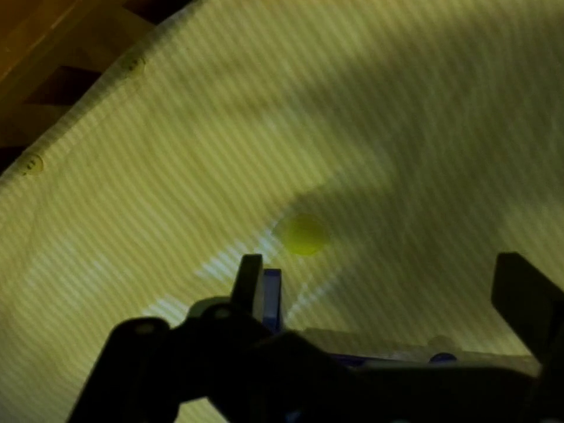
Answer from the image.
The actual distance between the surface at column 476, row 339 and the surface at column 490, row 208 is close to 0.10 m.
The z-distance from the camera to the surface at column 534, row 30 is 0.27 m.
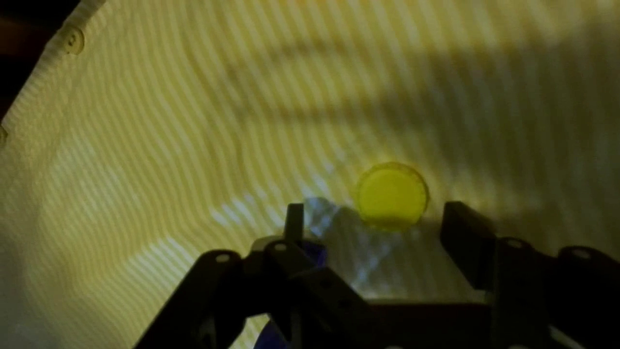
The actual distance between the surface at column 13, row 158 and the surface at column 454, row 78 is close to 0.34 m.
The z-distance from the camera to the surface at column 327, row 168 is 0.17 m.
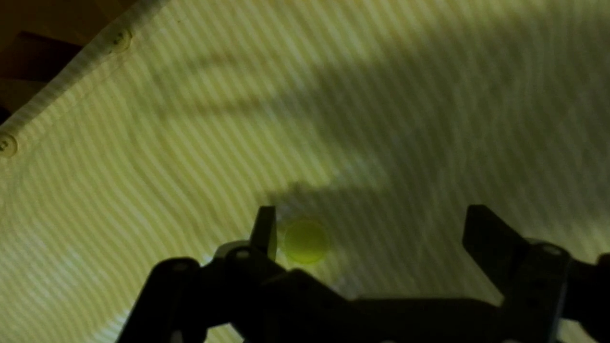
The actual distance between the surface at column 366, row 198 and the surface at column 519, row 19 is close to 0.13 m.
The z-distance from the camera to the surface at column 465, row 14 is 0.19 m.
